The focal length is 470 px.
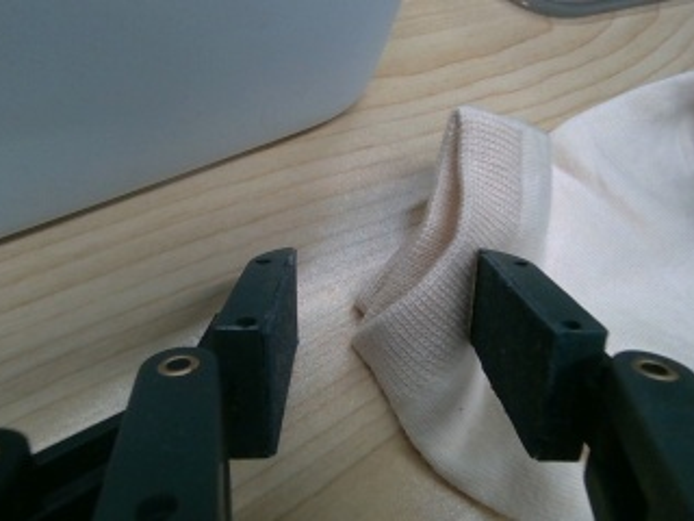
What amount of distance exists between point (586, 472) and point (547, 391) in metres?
0.013

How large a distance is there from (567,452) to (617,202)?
0.108m

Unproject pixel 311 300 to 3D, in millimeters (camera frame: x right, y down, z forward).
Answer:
(-9, 10, 119)

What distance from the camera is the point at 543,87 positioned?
0.189 m

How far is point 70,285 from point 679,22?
307 mm

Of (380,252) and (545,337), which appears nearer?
(545,337)

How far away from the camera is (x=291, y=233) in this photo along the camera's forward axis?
12.7 centimetres

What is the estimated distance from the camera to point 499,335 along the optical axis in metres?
0.085

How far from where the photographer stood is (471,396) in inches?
3.79

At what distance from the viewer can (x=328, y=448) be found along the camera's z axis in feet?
0.333

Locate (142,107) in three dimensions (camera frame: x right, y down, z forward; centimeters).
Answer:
(-4.3, -3.2, 9.7)

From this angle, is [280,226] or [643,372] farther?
[280,226]

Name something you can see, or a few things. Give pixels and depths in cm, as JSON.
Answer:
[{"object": "sock", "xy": [643, 218], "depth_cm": 15.4}]

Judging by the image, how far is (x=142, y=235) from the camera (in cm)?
11.7

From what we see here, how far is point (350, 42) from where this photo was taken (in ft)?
0.396

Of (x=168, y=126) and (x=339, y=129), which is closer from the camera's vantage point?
(x=168, y=126)

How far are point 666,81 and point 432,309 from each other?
5.60 inches

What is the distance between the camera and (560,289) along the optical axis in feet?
0.263
